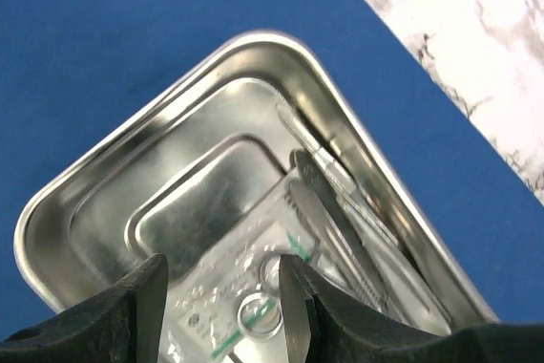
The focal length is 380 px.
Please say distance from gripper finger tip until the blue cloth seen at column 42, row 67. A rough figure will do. 140 mm.
